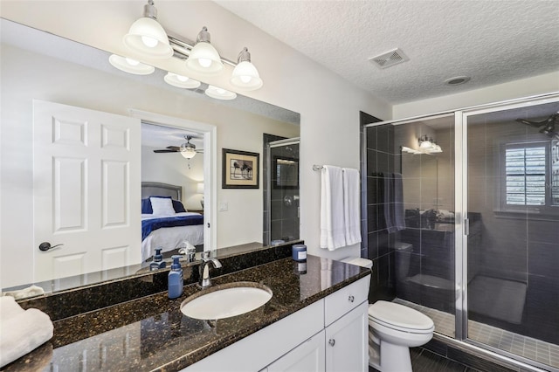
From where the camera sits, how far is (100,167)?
3.54ft

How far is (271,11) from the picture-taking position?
1514 millimetres

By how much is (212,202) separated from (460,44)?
1.97m

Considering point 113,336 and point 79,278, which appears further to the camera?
point 79,278

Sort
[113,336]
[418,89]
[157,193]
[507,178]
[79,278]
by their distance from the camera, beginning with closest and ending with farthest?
1. [113,336]
2. [79,278]
3. [157,193]
4. [507,178]
5. [418,89]

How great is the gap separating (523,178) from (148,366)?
264cm

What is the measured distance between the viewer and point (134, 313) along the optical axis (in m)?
0.99

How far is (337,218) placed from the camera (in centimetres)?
212

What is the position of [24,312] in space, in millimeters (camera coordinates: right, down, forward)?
(-754, 374, 789)

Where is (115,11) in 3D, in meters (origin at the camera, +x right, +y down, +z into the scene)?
(-0.68, -0.72, 1.11)

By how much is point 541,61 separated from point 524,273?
167 cm

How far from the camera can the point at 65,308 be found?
3.13 ft

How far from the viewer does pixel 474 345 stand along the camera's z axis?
2.08 meters

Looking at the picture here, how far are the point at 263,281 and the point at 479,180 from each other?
201cm

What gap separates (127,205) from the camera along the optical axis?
1.15 metres

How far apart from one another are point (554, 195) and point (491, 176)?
1.26 feet

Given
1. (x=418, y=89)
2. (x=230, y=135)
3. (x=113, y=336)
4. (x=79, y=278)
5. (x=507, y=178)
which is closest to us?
(x=113, y=336)

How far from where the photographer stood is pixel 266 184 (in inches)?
68.7

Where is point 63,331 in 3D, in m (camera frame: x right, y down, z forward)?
(-0.70, 0.47, 0.87)

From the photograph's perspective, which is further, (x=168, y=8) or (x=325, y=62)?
(x=325, y=62)

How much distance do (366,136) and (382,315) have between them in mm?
1619

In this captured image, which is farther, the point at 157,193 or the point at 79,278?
the point at 157,193

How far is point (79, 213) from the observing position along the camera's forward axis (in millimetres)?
1024
